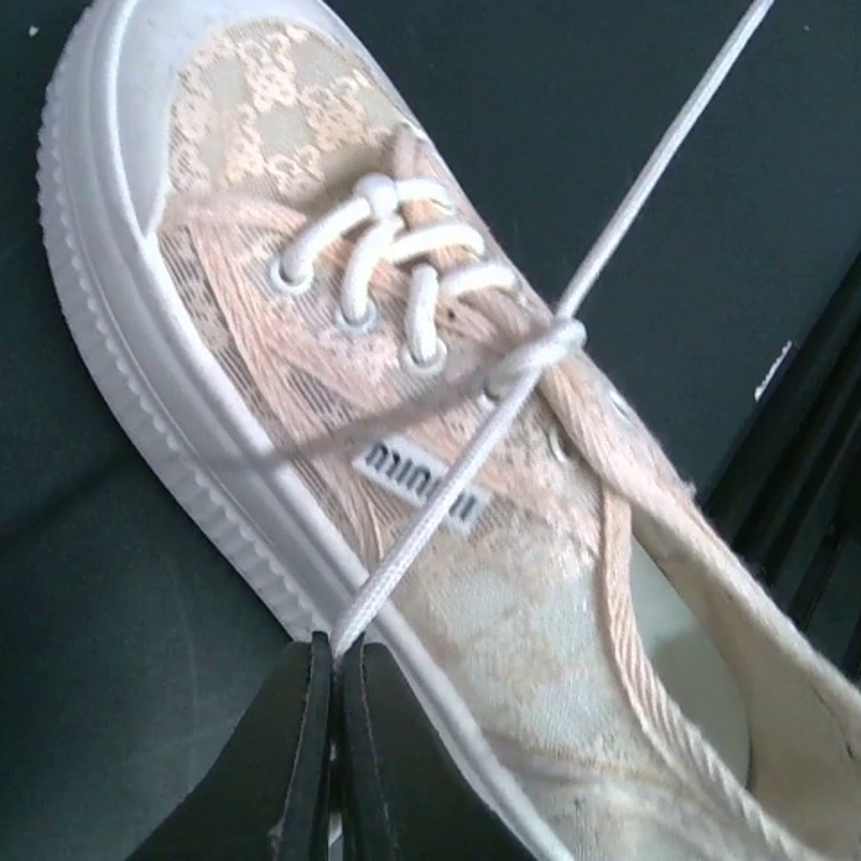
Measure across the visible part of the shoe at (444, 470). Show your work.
Actual size ≈ 8.3 cm
Endpoints: (269, 607), (587, 361)
Size in the image = √((587 − 269)² + (607 − 361)²) = 402 px
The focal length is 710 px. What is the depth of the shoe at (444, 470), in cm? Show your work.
Depth = focal length × actual size / size in the image = 710 × 8.3 / 402 = 14.7 cm
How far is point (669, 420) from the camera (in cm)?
24.9
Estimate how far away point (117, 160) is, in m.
0.136
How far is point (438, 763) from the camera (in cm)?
6.1
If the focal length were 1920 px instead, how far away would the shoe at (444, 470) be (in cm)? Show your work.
Depth = focal length × actual size / size in the image = 1920 × 8.3 / 402 = 39.6 cm
